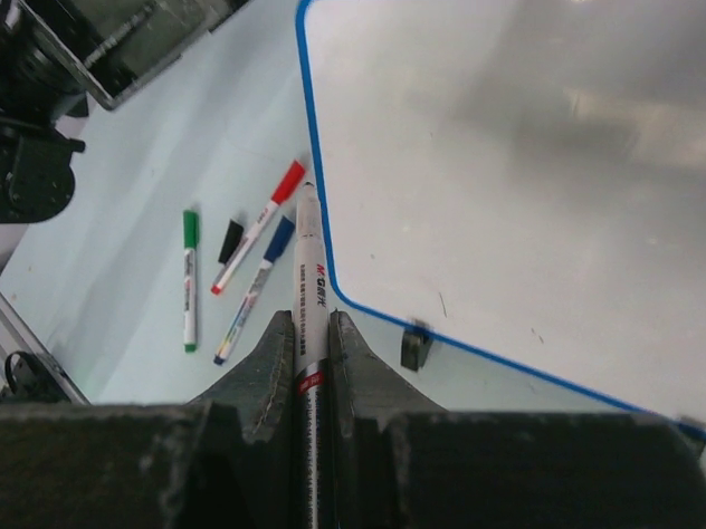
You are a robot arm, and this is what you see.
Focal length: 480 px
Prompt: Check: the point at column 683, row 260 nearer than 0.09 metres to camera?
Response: Nope.

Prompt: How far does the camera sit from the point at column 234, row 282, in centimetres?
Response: 43.1 centimetres.

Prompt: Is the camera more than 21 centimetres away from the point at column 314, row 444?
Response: Nope.

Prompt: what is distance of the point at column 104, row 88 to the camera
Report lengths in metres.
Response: 0.236 metres.

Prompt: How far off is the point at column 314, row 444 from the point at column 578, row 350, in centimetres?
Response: 21.7 centimetres.

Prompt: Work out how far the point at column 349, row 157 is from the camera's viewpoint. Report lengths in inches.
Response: 11.1 inches.

